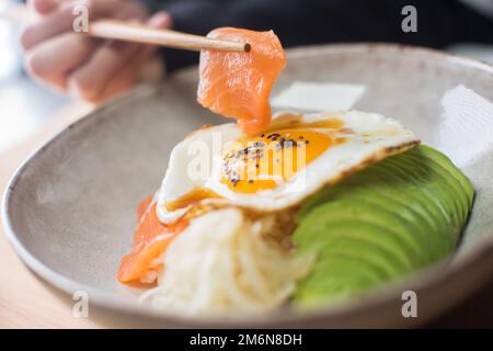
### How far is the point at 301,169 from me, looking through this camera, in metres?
0.346 metres

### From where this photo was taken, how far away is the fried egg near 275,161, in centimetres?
35.2 centimetres

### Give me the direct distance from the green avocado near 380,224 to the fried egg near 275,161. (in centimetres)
5.4 centimetres

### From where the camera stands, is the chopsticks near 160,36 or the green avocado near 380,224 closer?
the green avocado

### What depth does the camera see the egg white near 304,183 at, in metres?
0.339 metres

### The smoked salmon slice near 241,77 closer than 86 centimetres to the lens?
yes

